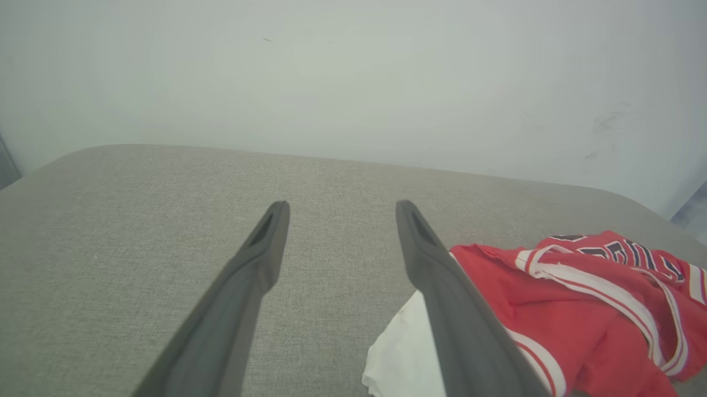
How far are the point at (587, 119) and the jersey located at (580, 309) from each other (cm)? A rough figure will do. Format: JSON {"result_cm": 68}
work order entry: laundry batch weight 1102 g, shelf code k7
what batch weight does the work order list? 1102 g
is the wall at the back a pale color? yes, the wall at the back is pale.
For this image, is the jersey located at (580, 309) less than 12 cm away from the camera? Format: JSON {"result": false}
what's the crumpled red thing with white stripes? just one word jersey
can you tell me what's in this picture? a crumpled red and white jersey lies on the right side of a gray surface, with two dark gripper fingers in front and a pale wall behind.
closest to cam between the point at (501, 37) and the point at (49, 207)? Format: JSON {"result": "point at (49, 207)"}
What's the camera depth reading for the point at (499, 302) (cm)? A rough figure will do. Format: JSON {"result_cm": 22}
